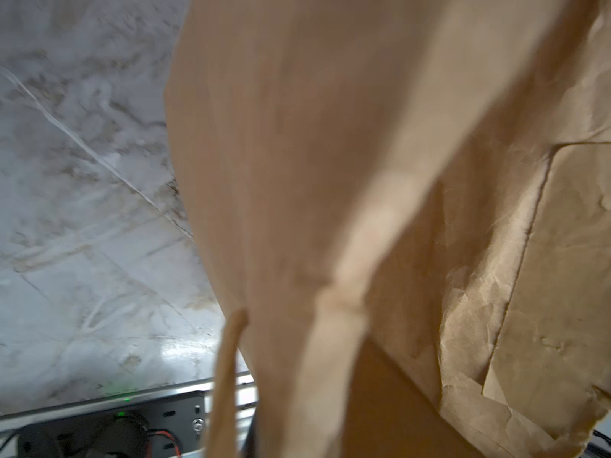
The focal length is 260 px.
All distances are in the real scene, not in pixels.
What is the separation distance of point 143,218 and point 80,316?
0.422 feet

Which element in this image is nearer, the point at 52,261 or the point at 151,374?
the point at 52,261

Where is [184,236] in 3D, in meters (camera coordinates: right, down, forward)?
(-0.163, 0.010, 0.333)

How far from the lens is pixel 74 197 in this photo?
28.5 centimetres

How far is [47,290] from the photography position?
0.274m

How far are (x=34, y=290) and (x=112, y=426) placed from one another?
17.7 centimetres

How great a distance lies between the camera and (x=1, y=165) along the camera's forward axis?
0.851 ft

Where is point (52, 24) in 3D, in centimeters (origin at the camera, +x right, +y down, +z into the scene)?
(-28.6, -21.7, 27.9)

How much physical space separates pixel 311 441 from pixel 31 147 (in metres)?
0.394

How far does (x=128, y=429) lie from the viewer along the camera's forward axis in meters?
0.296

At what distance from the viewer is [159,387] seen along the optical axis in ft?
1.043

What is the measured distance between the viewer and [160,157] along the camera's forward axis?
0.322m

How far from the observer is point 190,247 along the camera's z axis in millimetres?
335

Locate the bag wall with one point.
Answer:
(324, 158)

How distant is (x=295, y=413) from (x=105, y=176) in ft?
1.140

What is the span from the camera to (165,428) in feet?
1.035
